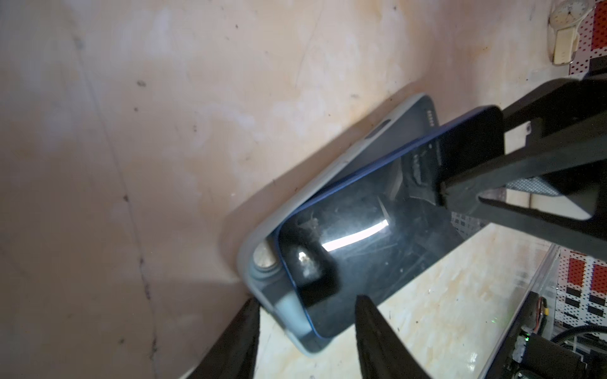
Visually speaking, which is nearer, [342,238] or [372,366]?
[372,366]

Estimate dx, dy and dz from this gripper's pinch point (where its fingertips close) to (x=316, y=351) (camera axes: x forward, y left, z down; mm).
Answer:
(11, -5, 25)

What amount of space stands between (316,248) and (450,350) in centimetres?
23.8

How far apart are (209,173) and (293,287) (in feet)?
0.188

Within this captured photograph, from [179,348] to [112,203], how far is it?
0.057 meters

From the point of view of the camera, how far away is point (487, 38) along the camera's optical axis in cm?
18.7

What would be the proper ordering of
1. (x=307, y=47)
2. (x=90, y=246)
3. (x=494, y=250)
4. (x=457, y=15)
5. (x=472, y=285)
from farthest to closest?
1. (x=494, y=250)
2. (x=472, y=285)
3. (x=457, y=15)
4. (x=307, y=47)
5. (x=90, y=246)

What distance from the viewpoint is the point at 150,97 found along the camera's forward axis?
69 millimetres

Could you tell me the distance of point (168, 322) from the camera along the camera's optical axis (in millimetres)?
80

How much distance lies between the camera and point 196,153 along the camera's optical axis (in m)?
0.078

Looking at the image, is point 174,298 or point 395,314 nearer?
point 174,298

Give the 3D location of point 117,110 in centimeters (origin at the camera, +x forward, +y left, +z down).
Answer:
(6.5, 5.8, -2.2)

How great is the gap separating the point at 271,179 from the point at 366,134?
6.1cm

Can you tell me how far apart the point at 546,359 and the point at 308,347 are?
1.356 ft

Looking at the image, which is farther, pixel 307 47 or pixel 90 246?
pixel 307 47

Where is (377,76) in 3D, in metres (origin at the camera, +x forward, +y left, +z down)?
(0.120, -0.038, -0.058)

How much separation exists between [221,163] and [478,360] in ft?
1.282

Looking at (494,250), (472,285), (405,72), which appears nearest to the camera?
(405,72)

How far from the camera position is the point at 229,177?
8.5 cm

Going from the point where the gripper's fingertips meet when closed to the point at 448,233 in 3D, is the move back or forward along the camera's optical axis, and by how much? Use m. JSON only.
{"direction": "forward", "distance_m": 0.039}

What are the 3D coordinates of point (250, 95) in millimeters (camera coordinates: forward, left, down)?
(85, 23, -34)

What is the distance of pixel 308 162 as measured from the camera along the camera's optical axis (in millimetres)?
103

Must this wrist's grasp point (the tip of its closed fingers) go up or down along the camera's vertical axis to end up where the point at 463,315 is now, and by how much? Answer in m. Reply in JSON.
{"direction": "down", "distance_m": 0.080}

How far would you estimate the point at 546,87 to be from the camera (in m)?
0.128

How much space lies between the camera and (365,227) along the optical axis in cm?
10.4

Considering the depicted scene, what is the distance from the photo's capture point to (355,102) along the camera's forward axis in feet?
0.374

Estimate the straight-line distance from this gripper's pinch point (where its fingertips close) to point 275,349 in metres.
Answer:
0.032
